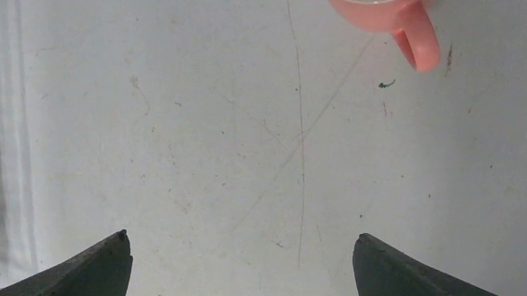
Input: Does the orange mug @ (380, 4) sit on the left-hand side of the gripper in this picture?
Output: No
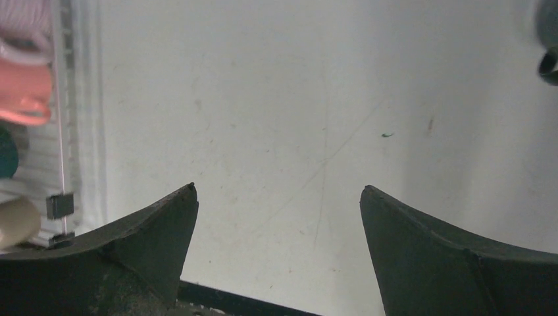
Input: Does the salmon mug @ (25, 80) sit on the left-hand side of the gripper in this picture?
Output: Yes
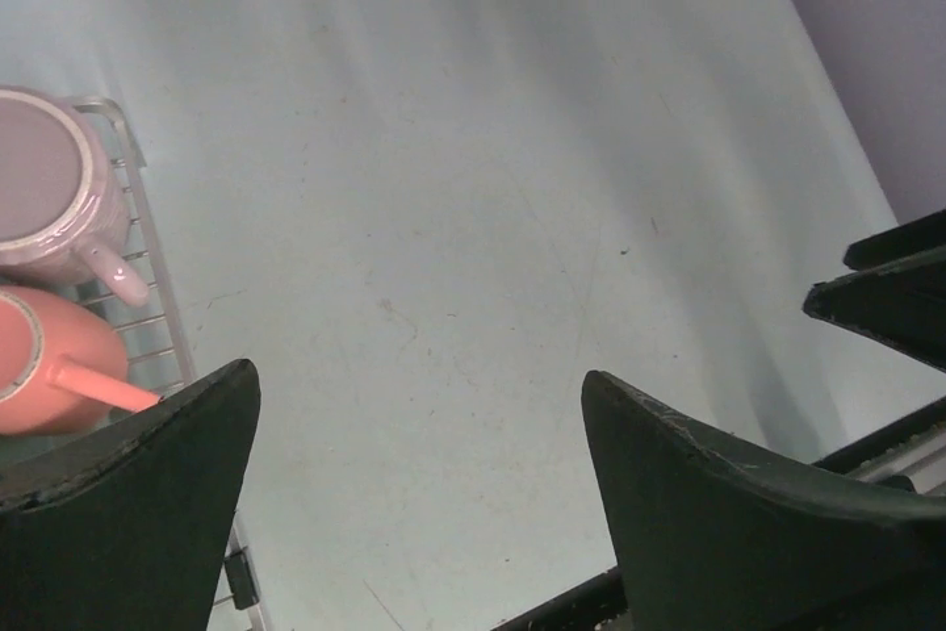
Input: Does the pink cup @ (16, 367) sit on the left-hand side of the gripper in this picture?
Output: Yes
